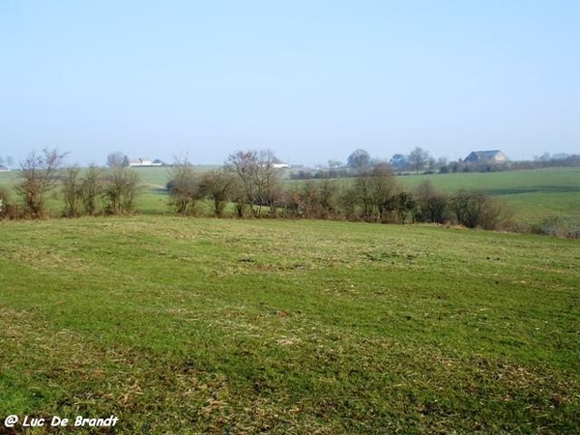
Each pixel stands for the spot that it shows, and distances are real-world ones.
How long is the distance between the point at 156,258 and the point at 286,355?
12.0 meters

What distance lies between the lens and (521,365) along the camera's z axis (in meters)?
7.91

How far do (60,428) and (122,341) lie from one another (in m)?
3.07

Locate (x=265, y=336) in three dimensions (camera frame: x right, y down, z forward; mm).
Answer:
(-438, 2122, 9125)

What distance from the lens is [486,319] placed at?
428 inches

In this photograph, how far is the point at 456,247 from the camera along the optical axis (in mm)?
26828

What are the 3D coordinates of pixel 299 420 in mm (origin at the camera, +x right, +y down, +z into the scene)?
(105, 2333, 5887)

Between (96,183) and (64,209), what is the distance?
12.2 ft

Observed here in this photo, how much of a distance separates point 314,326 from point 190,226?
24409 millimetres

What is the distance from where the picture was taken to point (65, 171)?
46.5m

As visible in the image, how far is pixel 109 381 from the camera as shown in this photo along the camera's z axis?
6.92 m

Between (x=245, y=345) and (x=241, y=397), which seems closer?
(x=241, y=397)

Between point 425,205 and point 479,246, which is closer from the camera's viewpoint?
point 479,246

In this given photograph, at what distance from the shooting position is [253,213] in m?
53.1

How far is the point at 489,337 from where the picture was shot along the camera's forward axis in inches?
371

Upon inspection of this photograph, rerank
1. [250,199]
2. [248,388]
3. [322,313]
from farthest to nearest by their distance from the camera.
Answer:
[250,199], [322,313], [248,388]

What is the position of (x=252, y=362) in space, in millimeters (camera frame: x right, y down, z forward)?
(-567, 2200, 7816)

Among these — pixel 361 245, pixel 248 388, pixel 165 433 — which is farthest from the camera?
pixel 361 245

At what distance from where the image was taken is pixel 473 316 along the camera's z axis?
11117mm

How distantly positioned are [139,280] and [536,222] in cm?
4713

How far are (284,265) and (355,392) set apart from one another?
11458 millimetres

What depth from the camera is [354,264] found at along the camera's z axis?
61.2ft
